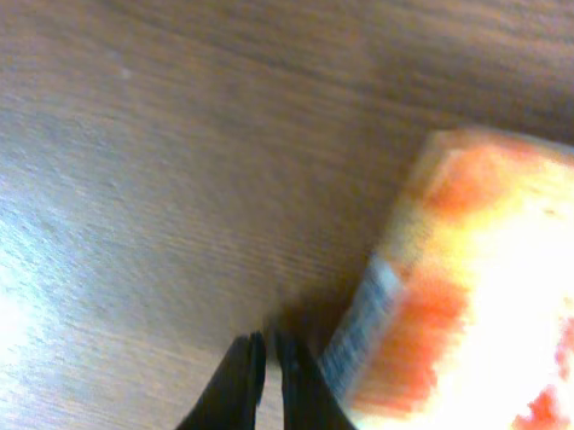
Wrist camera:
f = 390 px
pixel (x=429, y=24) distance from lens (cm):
8.1
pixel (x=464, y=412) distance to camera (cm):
9.2
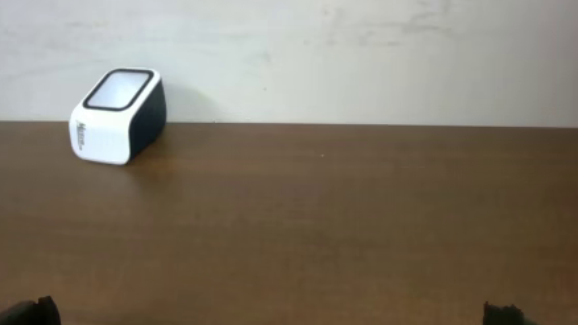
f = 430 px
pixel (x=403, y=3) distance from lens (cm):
55.4
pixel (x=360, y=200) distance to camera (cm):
45.5
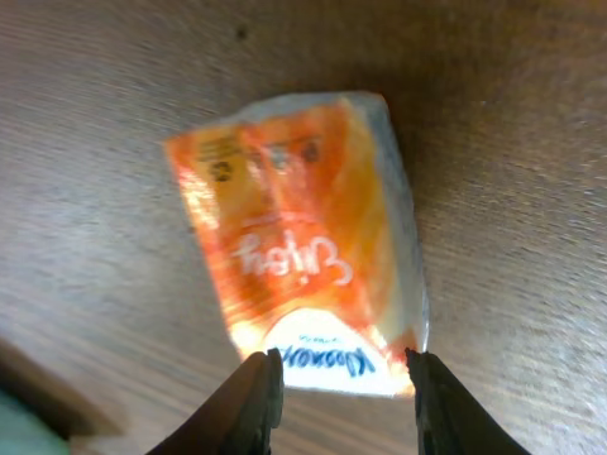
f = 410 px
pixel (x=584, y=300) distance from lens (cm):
10.1
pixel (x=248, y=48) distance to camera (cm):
11.1
